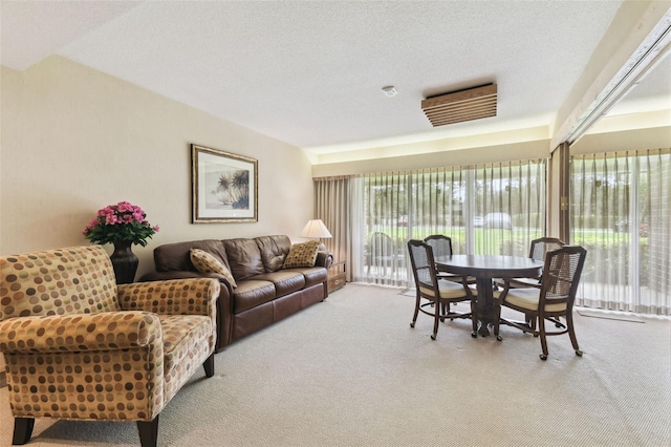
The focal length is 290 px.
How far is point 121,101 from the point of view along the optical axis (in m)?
2.77

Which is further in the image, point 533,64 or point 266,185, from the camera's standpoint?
point 266,185

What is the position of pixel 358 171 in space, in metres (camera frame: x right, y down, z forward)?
(0.41, -0.95, 5.37)

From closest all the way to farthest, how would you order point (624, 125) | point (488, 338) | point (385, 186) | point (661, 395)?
point (661, 395)
point (488, 338)
point (624, 125)
point (385, 186)

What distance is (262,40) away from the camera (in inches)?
84.7

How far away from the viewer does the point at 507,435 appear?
1568 mm

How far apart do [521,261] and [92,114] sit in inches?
170

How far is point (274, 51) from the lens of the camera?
230cm

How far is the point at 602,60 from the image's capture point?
2.12 metres

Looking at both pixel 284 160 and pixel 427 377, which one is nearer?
pixel 427 377

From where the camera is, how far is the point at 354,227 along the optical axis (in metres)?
5.40

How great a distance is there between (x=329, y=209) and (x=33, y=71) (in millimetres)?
4160

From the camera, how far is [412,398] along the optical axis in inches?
75.4

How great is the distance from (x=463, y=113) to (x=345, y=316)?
108 inches

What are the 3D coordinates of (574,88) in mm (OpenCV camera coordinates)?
(2324, -1313, 2854)

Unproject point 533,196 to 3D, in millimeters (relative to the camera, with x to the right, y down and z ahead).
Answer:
(2807, -380, 4160)

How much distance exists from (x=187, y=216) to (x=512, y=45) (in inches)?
139

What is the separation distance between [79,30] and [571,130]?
13.8 ft

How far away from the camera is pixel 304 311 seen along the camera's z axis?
12.4ft

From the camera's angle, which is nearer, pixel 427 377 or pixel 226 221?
pixel 427 377

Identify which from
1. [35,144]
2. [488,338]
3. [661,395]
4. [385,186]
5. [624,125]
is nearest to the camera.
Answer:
[661,395]

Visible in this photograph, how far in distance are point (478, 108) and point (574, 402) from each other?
2.75m

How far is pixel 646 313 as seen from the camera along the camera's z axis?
11.6ft
